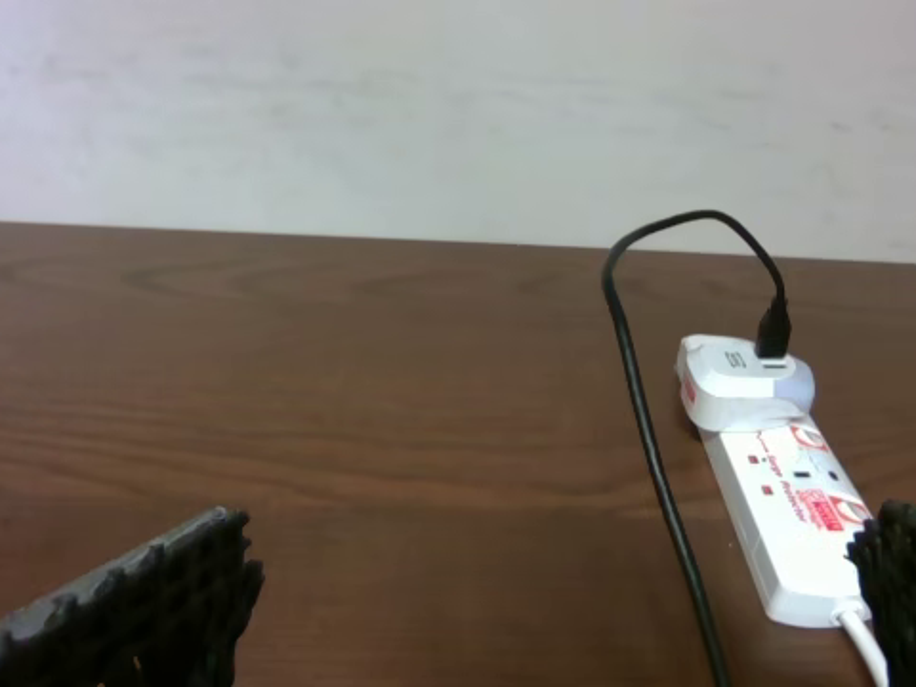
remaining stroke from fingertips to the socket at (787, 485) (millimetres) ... 180
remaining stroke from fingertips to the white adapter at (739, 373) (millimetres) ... 231
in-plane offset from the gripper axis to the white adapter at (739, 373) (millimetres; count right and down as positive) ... (107, 86)
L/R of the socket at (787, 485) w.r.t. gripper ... right
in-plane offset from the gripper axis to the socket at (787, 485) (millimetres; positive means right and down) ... (121, 123)
